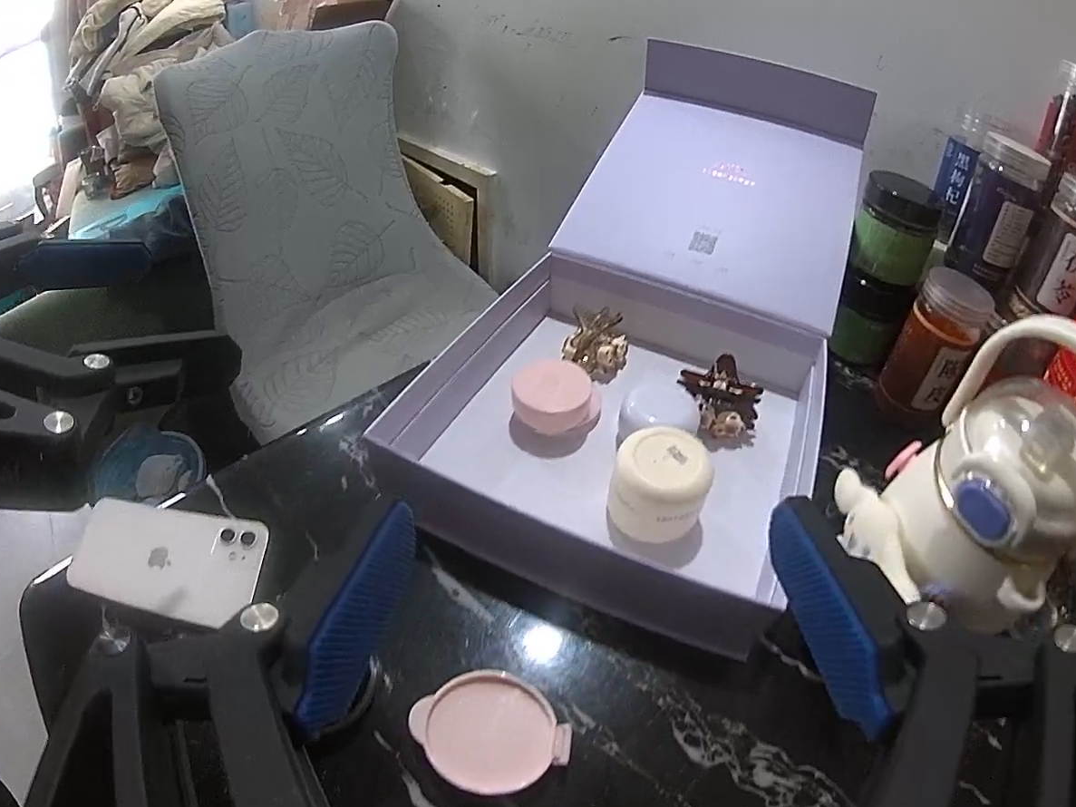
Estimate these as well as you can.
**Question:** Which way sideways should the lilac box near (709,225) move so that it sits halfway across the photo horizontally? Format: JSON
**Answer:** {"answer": "left"}

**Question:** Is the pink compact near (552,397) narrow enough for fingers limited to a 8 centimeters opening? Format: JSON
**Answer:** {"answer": true}

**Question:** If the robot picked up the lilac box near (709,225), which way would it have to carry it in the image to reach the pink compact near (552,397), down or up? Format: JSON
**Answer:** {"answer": "down"}

